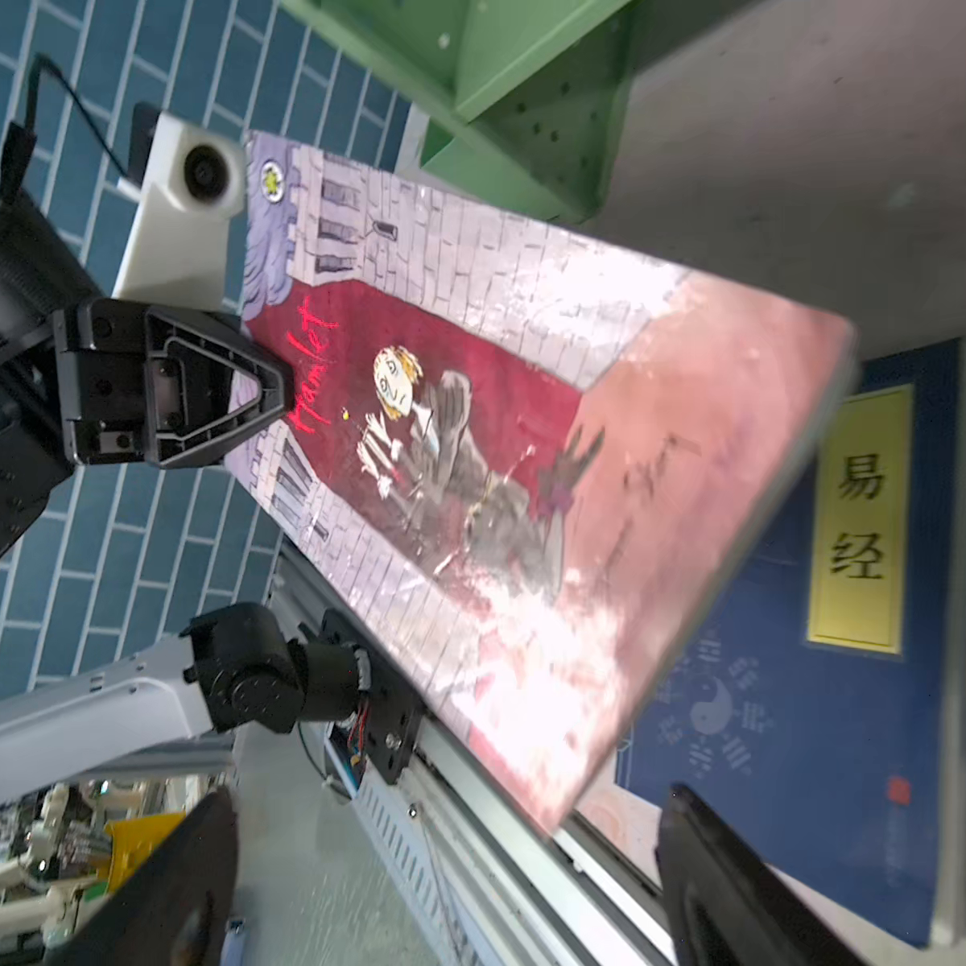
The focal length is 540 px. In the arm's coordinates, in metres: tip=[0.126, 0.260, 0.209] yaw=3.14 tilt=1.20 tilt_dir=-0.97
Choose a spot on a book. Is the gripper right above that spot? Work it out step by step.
Book: pixel (534, 454)
Going straight down, the gripper lands at: (857, 783)
Offset right in the image ≈ 0.006 m (as if seen from straight overhead; perspective puts the point's pixel left of the landing spot)
Offset up in the image ≈ 0.072 m
Image right, in the arm's axes = (cos(yaw), sin(yaw)) = (cos(3.14), sin(3.14)) = (-1.000, 0.002)
Image up, in the arm's axes = (-sin(yaw), cos(yaw)) = (-0.002, -1.000)
Move = offset right × image right + offset up × image up = 0.006 × (-1.000, 0.002) + 0.072 × (-0.002, -1.000) = (-0.006, -0.072) m
Target = tip + move = (0.126, 0.260) + (-0.006, -0.072) = (0.120, 0.188) m
Distance to move = √((-0.006)² + (-0.072)²) = 0.072 m
Lined up (within 0.02 m)? 0.072 ≥ 0.02, so no
